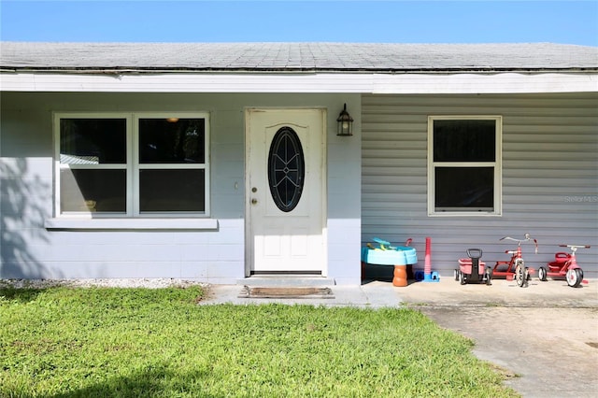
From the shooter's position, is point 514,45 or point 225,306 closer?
point 225,306

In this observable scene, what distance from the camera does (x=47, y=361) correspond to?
11.3 feet

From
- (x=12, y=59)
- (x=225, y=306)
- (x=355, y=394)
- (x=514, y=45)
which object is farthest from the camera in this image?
(x=514, y=45)

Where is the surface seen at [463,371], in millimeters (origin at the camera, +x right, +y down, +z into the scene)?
(1258, 1315, 3373)

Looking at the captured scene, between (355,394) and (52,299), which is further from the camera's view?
(52,299)

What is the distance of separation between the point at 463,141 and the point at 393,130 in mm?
1126

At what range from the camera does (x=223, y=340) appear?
3.92m

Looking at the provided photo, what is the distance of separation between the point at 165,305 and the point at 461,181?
480cm

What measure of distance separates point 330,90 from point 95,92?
329cm

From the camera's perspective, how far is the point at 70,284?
19.9 feet

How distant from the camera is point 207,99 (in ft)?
20.4

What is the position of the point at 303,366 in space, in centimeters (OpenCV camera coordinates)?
(3, 128, 338)

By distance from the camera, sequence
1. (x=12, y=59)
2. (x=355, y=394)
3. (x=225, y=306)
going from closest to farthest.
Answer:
(x=355, y=394), (x=225, y=306), (x=12, y=59)

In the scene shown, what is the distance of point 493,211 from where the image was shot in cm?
707

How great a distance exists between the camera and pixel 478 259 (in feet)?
21.2

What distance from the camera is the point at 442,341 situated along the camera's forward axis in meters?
3.98

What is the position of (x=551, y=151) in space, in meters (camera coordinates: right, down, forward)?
(4.00, -0.75, 7.00)

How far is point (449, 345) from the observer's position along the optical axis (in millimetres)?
3898

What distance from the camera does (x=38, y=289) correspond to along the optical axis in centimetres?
572

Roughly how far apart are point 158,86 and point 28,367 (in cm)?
338

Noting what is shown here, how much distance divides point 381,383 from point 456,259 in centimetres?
433

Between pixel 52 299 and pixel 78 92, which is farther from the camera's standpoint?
pixel 78 92

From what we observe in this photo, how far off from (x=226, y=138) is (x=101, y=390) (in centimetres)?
391
